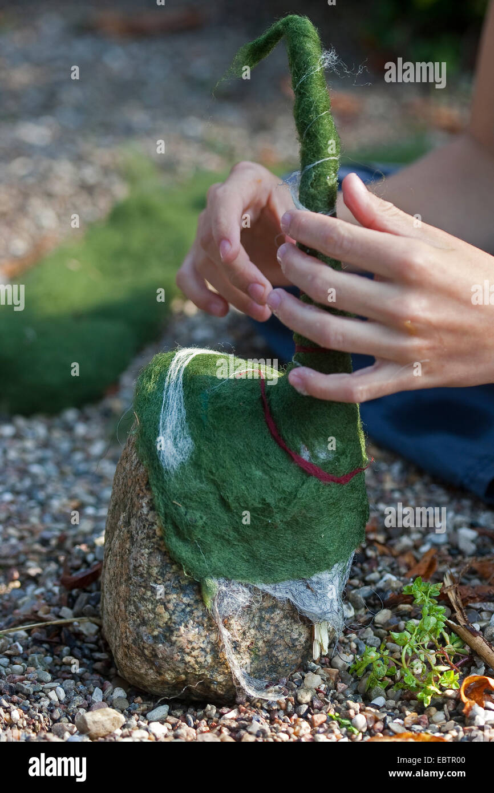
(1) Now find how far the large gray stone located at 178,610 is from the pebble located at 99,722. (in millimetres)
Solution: Around 77 millimetres.
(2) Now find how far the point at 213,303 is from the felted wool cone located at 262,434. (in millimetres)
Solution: Around 200 millimetres.
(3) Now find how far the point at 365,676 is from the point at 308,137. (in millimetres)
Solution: Around 323 millimetres.
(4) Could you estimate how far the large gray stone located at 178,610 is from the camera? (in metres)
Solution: I'd say 0.656 metres.
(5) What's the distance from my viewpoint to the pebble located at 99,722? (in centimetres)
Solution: Looks like 64.5 centimetres.
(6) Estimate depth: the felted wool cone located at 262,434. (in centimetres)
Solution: Estimated at 65.6 centimetres.
